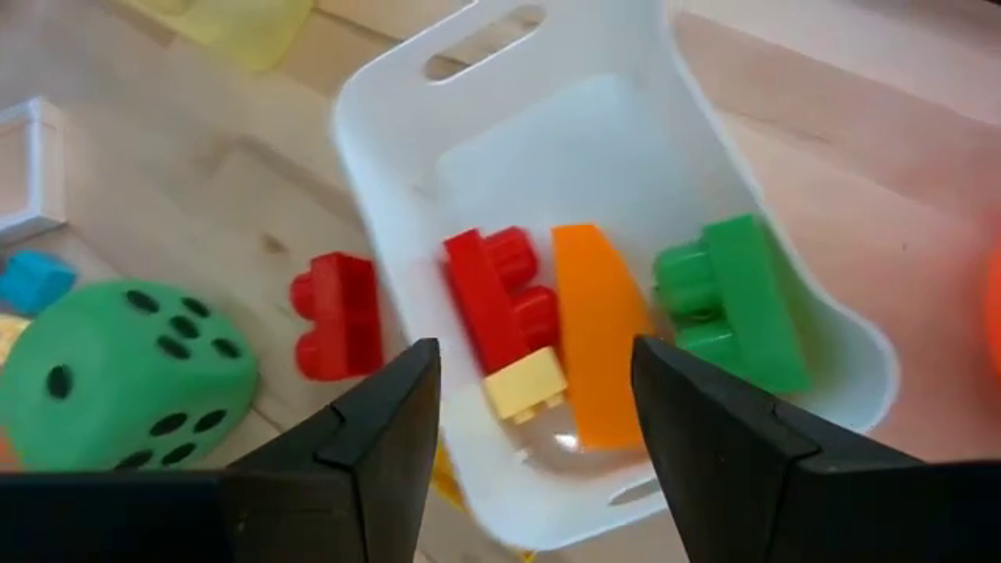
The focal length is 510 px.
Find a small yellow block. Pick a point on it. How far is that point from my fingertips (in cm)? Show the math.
Where the fingertips would meet: at (546, 365), depth ≈ 10.9 cm
Small yellow block: at (524, 383), depth ≈ 21.5 cm
Ahead = object depth - fingertip depth = 21.5 - 10.9 = 10.6 cm
Right of the fingertips ≈ 0.1 cm
Down from the fingertips ≈ 2.6 cm
Total distance = √(ahead² + right² + down²) = √(10.6² + 0.1² + 2.6²) = 10.9 cm
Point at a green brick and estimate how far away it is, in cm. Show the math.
Location: (732, 297)
Edges: (678, 331), (784, 299)
Size in the image = √((784 - 678)² + (331 - 299)²) = 111 px
Physical size ≈ 4.1 cm
Depth = focal length · physical size / size in the image = 510 · 4.1 / 111 = 18.8 cm
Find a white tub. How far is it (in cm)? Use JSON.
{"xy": [470, 94], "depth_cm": 24.6}
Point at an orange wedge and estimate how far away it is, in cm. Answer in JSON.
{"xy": [599, 337], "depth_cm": 21.0}
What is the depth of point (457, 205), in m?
0.27
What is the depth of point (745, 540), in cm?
6.7
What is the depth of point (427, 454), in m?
0.09
